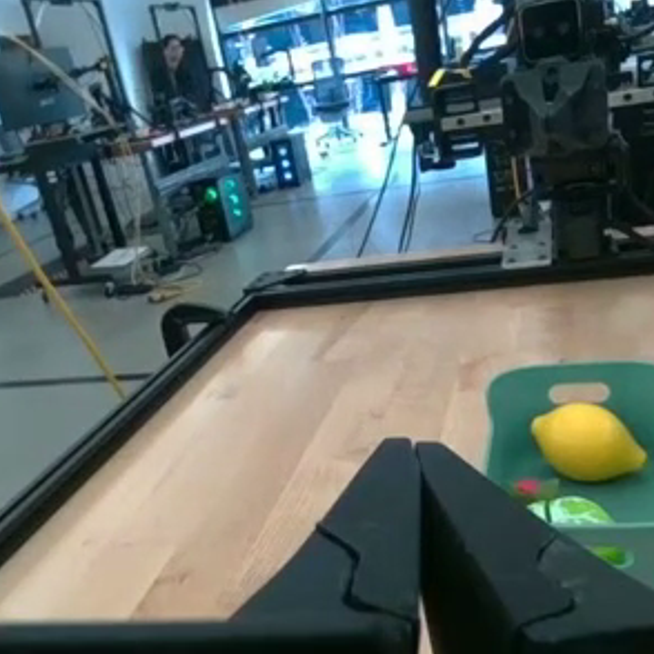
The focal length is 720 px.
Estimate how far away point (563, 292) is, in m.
0.696
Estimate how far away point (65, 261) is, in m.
4.070
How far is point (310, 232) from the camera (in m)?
4.077
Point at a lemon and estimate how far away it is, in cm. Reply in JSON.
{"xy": [588, 448], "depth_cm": 38.8}
